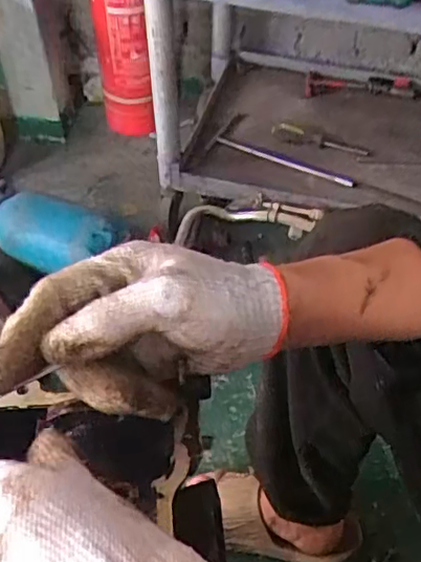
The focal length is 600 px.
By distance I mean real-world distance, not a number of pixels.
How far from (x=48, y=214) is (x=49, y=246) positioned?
5.5cm

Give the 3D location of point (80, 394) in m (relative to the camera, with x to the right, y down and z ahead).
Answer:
(-0.060, 0.053, 0.275)

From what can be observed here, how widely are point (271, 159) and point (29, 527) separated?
1.103 meters

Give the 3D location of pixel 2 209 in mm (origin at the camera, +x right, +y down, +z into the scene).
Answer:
(-366, -122, 1107)

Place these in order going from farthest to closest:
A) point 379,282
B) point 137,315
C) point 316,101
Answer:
point 316,101 → point 379,282 → point 137,315

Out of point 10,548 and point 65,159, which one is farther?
point 65,159

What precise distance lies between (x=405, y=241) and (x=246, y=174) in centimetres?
82.7

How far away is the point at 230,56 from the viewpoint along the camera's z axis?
63.63 inches

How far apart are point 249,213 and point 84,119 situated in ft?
2.245

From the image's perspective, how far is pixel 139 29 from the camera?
4.646 feet

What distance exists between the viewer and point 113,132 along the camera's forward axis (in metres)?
1.561

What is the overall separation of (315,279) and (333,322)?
0.098 feet

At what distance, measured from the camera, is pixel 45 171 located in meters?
1.412

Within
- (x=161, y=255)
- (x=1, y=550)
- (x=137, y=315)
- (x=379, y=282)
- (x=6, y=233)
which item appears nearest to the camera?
(x=1, y=550)

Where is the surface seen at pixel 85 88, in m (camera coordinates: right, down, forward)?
(-0.323, -0.493, 1.657)

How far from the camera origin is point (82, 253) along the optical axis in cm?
107.3

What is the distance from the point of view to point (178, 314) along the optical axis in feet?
0.896

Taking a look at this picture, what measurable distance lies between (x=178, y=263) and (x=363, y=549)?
623 millimetres

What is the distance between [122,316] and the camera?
10.48 inches

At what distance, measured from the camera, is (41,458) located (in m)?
0.238

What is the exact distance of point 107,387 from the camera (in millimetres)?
268

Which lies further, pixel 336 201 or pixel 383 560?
pixel 336 201
